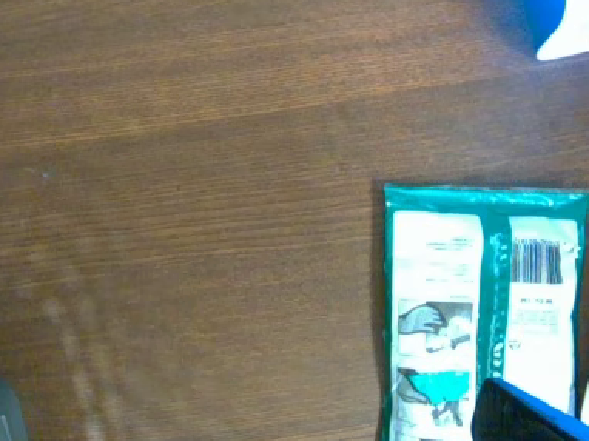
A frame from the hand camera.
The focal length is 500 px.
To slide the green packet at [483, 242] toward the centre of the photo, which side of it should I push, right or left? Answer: right
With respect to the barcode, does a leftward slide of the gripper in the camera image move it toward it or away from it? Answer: away from it
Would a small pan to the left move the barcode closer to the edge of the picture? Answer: yes
